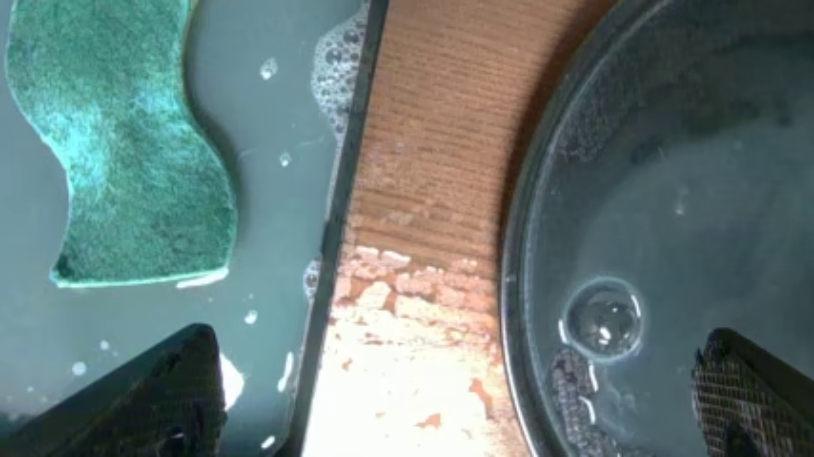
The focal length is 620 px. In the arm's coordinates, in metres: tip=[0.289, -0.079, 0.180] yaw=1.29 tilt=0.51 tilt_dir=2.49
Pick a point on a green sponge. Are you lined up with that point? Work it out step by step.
Green sponge: pixel (98, 37)
Going straight down, the gripper lands at: (372, 221)
Error right in the image ≈ -0.106 m
Error up in the image ≈ 0.074 m
Image right, in the arm's axes = (cos(yaw), sin(yaw)) = (cos(1.29), sin(1.29)) = (0.277, 0.961)
Image up, in the arm's axes = (-sin(yaw), cos(yaw)) = (-0.961, 0.277)
Move = error right × image right + error up × image up = -0.106 × (0.277, 0.961) + 0.074 × (-0.961, 0.277) = (-0.100, -0.081) m
Goal = tip + move = (0.289, -0.079) + (-0.100, -0.081) = (0.189, -0.160) m
Length of the move = √((-0.100)² + (-0.081)²) = 0.129 m
Lined up (within 0.02 m)? 0.129 ≥ 0.02, so no
